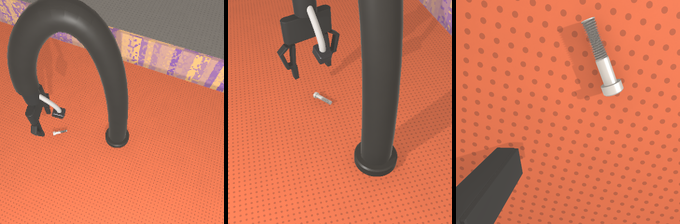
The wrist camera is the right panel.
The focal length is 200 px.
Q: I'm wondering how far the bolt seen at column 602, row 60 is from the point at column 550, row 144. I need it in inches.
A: 3.5 in
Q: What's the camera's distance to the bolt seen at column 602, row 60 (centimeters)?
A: 13.0 cm
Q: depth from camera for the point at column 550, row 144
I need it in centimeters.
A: 17.9 cm
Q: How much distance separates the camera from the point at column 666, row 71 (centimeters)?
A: 13.5 cm
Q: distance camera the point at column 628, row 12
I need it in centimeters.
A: 12.6 cm
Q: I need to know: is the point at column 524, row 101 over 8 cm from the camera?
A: yes
